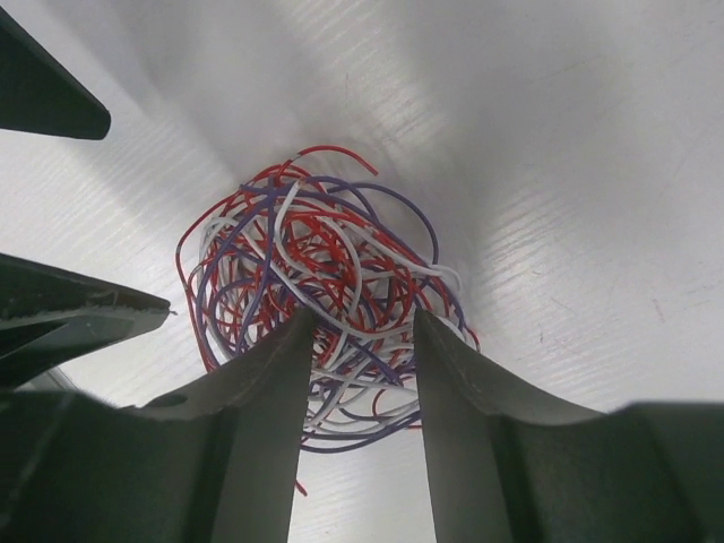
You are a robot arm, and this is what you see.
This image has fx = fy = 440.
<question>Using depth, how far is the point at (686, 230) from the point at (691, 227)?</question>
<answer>0.002 metres.</answer>
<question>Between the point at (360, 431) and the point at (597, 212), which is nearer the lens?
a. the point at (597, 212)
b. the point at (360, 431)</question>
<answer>a. the point at (597, 212)</answer>
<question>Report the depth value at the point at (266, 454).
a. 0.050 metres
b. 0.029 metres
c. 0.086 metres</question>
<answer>c. 0.086 metres</answer>
